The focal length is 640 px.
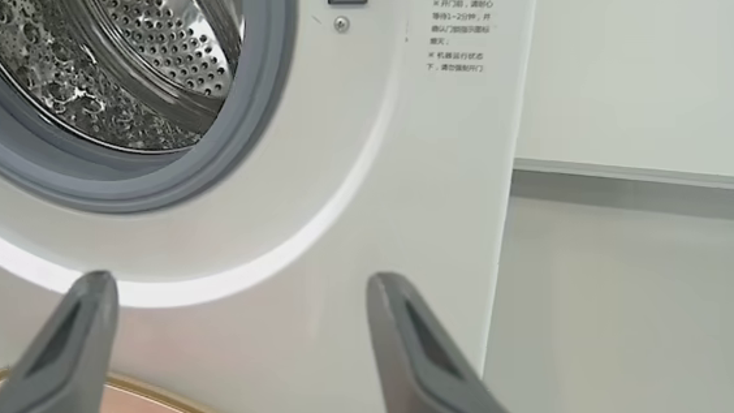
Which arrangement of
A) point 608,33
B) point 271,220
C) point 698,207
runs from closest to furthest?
1. point 271,220
2. point 608,33
3. point 698,207

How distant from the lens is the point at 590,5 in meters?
0.89

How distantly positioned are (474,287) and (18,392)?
352 millimetres

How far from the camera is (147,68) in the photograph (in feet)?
2.46

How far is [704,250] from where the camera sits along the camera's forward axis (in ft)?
3.12

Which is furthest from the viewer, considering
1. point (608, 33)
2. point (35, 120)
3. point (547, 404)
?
point (608, 33)

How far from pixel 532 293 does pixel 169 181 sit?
1.840ft

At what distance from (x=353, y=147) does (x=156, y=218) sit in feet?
0.52

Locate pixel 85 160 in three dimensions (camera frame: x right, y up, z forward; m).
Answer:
(-0.219, 0.037, 0.473)

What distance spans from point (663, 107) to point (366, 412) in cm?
65.7

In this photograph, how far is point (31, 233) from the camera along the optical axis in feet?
1.56

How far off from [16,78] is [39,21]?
0.625 feet

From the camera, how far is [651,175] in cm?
99.7

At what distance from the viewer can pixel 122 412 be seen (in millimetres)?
508

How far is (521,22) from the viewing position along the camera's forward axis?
12.80 inches

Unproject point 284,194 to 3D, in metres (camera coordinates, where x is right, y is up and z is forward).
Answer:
(-0.053, 0.007, 0.413)

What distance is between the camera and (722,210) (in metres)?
1.03

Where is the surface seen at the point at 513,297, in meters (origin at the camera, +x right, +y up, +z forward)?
(0.174, -0.113, 0.848)

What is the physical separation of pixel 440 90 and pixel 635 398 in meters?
0.50

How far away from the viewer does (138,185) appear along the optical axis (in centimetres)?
42.8

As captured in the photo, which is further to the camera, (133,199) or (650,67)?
(650,67)

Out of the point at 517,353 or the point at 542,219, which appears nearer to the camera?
the point at 517,353

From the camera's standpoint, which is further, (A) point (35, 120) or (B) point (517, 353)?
(B) point (517, 353)
